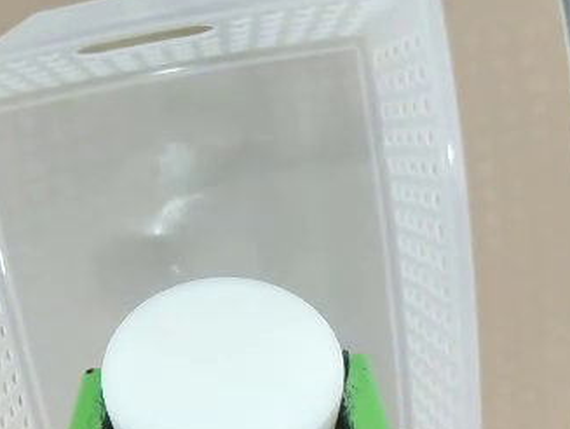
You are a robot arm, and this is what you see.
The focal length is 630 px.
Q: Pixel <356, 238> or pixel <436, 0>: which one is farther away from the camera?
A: pixel <356, 238>
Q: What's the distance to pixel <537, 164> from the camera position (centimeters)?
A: approx. 31.0 cm
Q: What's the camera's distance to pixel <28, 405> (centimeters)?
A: approx. 28.7 cm
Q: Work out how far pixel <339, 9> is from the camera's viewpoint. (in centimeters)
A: approx. 23.4 cm
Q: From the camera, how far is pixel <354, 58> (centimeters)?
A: approx. 29.0 cm
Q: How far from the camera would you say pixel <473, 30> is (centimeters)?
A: approx. 29.8 cm
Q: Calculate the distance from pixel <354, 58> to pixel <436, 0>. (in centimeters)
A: approx. 7.7 cm
